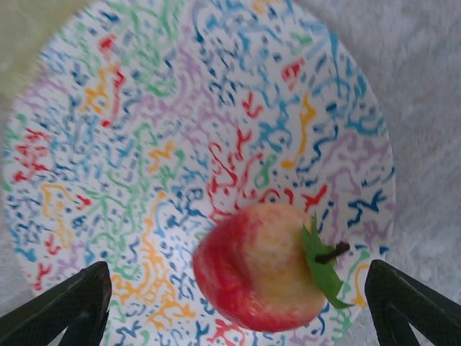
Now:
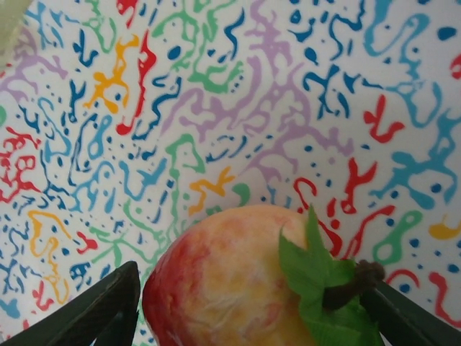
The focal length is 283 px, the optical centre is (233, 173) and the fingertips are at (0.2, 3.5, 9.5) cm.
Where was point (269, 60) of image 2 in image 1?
[190, 76]
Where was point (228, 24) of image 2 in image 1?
[166, 56]
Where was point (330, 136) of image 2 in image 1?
[226, 117]
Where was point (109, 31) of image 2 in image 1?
[95, 63]
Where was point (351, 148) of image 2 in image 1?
[237, 122]
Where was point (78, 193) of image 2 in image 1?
[77, 168]
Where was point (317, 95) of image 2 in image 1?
[217, 94]
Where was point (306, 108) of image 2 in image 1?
[212, 102]
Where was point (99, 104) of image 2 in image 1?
[89, 109]
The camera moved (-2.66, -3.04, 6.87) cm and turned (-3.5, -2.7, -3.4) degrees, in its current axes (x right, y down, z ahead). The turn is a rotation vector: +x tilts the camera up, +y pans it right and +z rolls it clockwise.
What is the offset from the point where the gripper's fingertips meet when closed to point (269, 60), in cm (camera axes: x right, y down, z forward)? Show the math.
Same point in image 1: (190, 76)
Lens distortion: small
With the camera's turn undone = (190, 76) rotated by (3.5, 2.7, 3.4) degrees = (209, 55)
Parallax in x = 209 − 269 = -60 px
Pixels from centre = 209 − 233 = -24 px
Depth = (focal length × move right − pixels from centre × move ahead) ÷ parallax = (283 × (-2.66) − (-24) × 6.87) ÷ (-60) = (-752.78 − (-164.88)) ÷ (-60) = -587.9 ÷ (-60) = 9.8 cm
Right of the camera = (x − centre x) × depth ÷ focal length = (269 − 233) × 9.8 ÷ 283 = 1.2 cm
Down from the camera = (y − centre y) × depth ÷ focal length = (60 − 173) × 9.8 ÷ 283 = -3.9 cm
Offset = (right, down, depth) − fingertips = (1.2, -3.9, 9.8) − (0.2, 3.5, 9.5) = (1.0, -7.4, 0.3) cm
Would closing now pinch that exact spot? no
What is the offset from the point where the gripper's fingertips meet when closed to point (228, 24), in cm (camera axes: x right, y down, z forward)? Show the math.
Same point in image 1: (166, 56)
Lens distortion: small
With the camera's turn undone = (166, 56) rotated by (3.5, 2.7, 3.4) degrees = (186, 33)
Parallax in x = 186 − 228 = -42 px
Pixels from centre = 186 − 233 = -47 px
Depth = (focal length × move right − pixels from centre × move ahead) ÷ parallax = (283 × (-2.66) − (-47) × 6.87) ÷ (-42) = (-752.78 − (-322.89)) ÷ (-42) = -429.89 ÷ (-42) = 10.2 cm
Right of the camera = (x − centre x) × depth ÷ focal length = (228 − 233) × 10.2 ÷ 283 = -0.2 cm
Down from the camera = (y − centre y) × depth ÷ focal length = (24 − 173) × 10.2 ÷ 283 = -5.4 cm
Offset = (right, down, depth) − fingertips = (-0.2, -5.4, 10.2) − (0.2, 3.5, 9.5) = (-0.4, -8.9, 0.7) cm
Would closing now pinch that exact spot? no
